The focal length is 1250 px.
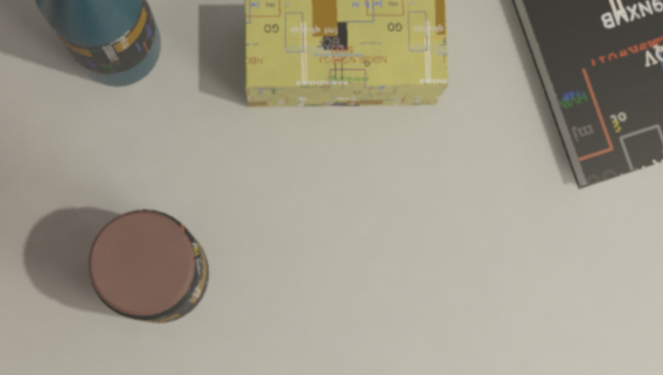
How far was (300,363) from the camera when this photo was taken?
83.8 centimetres

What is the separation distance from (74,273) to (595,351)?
356 millimetres

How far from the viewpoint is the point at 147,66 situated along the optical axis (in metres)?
0.842

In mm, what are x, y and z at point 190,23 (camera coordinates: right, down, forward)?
(-97, -113, 865)

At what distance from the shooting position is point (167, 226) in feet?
2.402

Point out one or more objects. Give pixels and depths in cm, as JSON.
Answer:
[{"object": "box", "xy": [346, 49], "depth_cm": 79.5}, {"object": "jar", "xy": [148, 266], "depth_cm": 72.9}, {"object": "bottle", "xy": [97, 8], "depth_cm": 70.0}]

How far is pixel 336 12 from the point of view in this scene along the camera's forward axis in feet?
2.617

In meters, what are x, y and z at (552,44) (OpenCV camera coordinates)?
(0.148, -0.096, 0.845)

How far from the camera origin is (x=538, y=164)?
0.861m

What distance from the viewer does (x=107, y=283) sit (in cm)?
72.7

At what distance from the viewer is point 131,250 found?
0.729 metres

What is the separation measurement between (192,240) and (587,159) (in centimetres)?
27.3

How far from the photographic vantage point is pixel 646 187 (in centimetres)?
86.1
